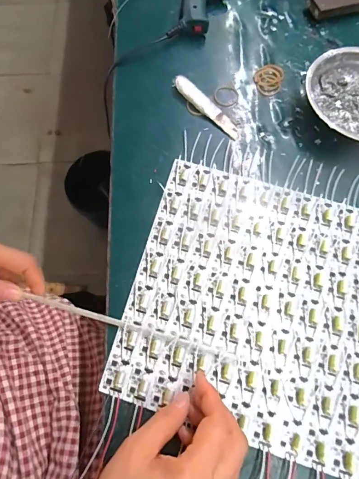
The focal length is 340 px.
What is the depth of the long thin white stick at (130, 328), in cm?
31.9
